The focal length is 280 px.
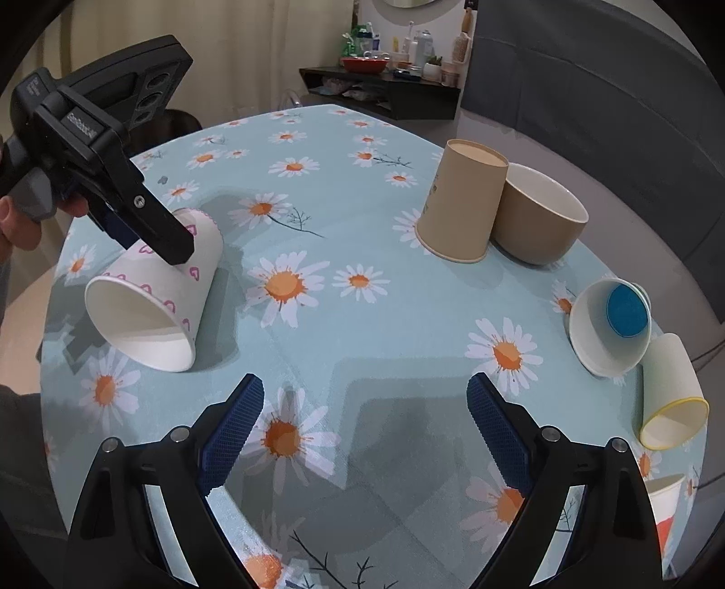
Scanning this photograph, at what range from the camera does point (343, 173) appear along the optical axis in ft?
0.989

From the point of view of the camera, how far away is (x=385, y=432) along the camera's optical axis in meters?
0.133

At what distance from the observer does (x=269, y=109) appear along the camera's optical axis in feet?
3.305

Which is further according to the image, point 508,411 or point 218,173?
point 218,173

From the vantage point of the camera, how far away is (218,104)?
33.84 inches

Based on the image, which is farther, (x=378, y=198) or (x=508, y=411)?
(x=378, y=198)

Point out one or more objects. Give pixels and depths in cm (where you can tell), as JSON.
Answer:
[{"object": "orange cup", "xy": [665, 502]}, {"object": "yellow-rimmed cup", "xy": [670, 389]}, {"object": "blue-bottomed cup", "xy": [606, 326]}, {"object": "tan cup", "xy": [462, 203], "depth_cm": 18.7}, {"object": "tan bowl", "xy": [539, 217], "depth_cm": 17.9}]

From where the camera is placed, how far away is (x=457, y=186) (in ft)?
0.597

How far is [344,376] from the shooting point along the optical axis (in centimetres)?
15.2

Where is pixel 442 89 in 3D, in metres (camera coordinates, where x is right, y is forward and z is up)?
(0.279, 0.722, 0.727)

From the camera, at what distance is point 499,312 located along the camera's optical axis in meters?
0.190

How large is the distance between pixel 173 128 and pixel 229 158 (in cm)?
43.9

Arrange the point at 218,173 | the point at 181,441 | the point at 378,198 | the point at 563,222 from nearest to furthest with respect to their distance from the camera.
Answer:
the point at 181,441 → the point at 563,222 → the point at 378,198 → the point at 218,173

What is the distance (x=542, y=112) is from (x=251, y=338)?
0.933 metres

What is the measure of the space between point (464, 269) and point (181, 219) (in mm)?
208

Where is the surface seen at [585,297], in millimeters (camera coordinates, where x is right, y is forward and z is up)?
(179, 171, 3)

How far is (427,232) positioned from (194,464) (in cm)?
21.8

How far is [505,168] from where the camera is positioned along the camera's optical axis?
0.165m
